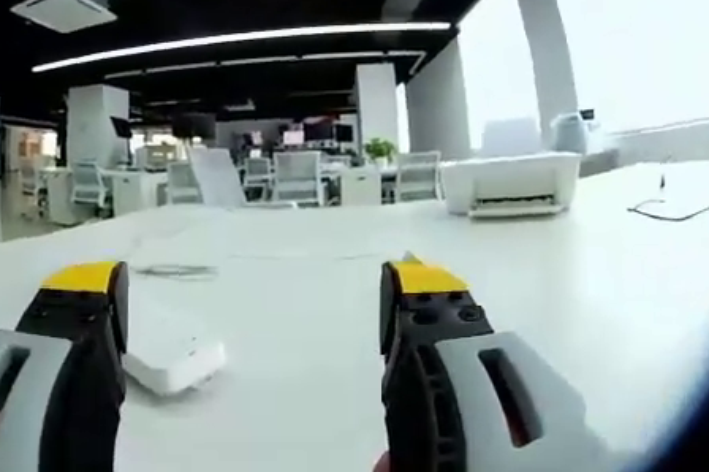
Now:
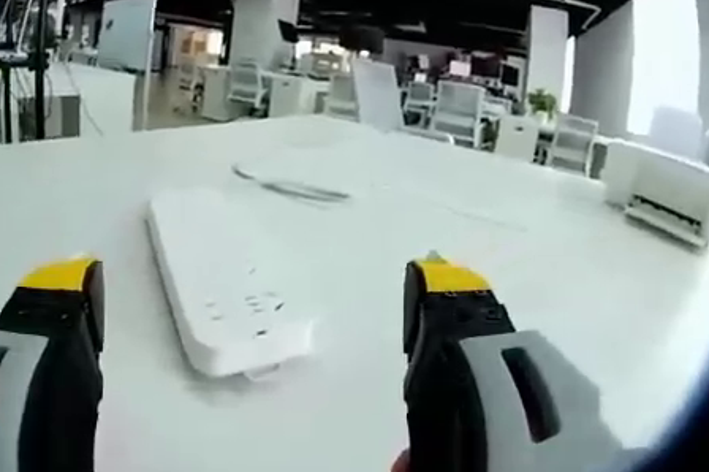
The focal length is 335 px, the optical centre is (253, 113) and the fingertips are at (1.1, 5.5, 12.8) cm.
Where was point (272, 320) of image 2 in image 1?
[194, 345]
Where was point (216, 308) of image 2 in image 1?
[153, 347]
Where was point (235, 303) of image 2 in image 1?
[163, 340]
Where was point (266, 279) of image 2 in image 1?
[176, 327]
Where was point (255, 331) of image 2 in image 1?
[187, 353]
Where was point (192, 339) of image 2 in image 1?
[147, 369]
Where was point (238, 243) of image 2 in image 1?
[147, 308]
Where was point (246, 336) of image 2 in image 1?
[181, 358]
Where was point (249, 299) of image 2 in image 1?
[171, 338]
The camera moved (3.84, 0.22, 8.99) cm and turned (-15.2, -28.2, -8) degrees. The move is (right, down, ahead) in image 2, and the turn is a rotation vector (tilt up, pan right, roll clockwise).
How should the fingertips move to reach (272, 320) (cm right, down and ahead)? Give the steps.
Same point in image 1: (194, 345)
Lens distortion: too large to triangulate
Estimated depth ≈ 15.8 cm
Right of the camera ≈ 1.1 cm
Down from the camera ≈ 11.4 cm
From the fingertips = (right, down, depth) - fingertips = (1.1, 11.4, 15.8) - (1.1, 5.5, 12.8) = (0.0, 5.9, 3.0) cm
Between the fingers? no
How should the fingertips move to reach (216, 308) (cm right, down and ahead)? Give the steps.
Same point in image 1: (153, 347)
Lens distortion: too large to triangulate
Estimated depth ≈ 16.3 cm
Right of the camera ≈ -2.1 cm
Down from the camera ≈ 10.8 cm
From the fingertips = (right, down, depth) - fingertips = (-2.1, 10.8, 16.3) - (1.1, 5.5, 12.8) = (-3.2, 5.3, 3.5) cm
Between the fingers? no
